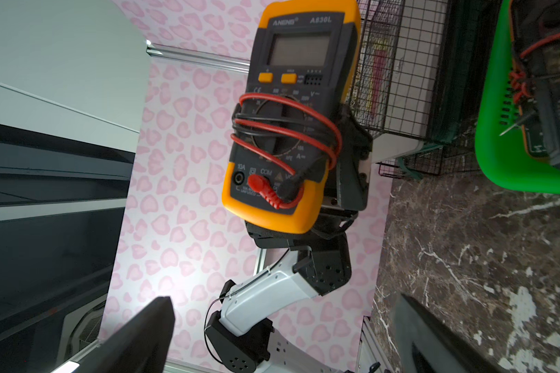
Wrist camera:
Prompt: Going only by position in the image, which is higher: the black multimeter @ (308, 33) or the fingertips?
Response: the black multimeter @ (308, 33)

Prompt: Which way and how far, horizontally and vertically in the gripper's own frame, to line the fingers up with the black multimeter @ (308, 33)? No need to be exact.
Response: 2 cm right; 10 cm up

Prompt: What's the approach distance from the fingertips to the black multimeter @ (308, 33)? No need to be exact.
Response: roughly 11 cm

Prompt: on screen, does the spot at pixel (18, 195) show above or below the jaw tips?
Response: above

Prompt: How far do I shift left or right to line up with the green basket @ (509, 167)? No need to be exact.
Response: 23 cm right

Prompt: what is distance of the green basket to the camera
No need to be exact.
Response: roughly 24 cm

